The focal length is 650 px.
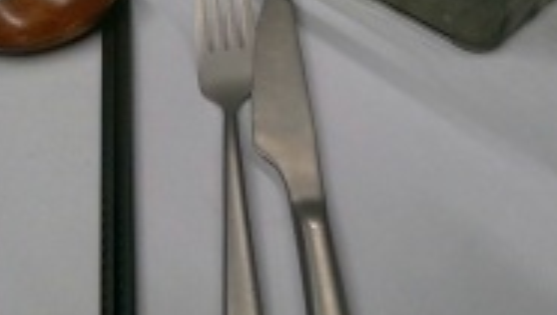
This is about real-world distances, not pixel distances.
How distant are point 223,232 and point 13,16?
0.132m

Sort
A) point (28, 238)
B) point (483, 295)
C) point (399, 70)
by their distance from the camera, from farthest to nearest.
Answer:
1. point (399, 70)
2. point (28, 238)
3. point (483, 295)

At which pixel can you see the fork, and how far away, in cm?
(238, 238), 19.4 cm

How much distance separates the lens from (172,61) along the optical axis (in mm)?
250

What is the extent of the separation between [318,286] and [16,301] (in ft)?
0.293

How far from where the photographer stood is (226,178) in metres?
0.209

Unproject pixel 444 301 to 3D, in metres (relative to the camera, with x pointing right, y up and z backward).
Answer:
(0.045, -0.039, -0.180)

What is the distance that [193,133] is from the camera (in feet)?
0.739

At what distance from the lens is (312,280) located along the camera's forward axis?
0.602 feet

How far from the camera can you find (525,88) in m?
0.228

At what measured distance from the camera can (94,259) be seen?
0.642ft

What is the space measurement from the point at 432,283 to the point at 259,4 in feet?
0.457

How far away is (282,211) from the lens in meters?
0.202

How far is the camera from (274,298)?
184mm

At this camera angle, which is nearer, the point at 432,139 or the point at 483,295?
the point at 483,295

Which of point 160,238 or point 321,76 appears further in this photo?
point 321,76

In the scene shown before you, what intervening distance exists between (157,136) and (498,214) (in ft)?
0.372

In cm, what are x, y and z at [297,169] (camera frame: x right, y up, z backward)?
(0.6, -0.4, -20.9)

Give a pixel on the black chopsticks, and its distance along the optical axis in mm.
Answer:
(115, 238), 197 mm
